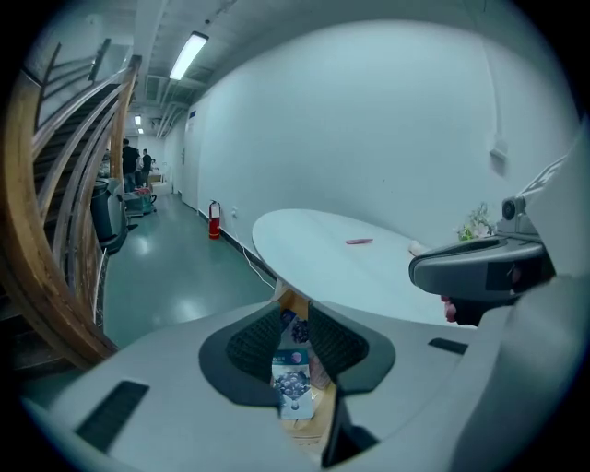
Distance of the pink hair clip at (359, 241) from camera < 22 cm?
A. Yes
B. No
B
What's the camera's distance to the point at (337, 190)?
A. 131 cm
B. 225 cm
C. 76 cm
C
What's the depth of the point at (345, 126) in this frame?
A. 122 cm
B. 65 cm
B
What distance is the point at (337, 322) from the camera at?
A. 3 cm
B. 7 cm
B
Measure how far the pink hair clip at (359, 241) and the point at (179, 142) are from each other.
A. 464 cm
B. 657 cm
A
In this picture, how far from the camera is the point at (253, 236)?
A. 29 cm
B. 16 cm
A
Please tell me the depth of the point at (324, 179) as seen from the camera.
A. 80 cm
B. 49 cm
A
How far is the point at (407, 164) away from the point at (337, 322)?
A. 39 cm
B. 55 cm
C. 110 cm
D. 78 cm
D
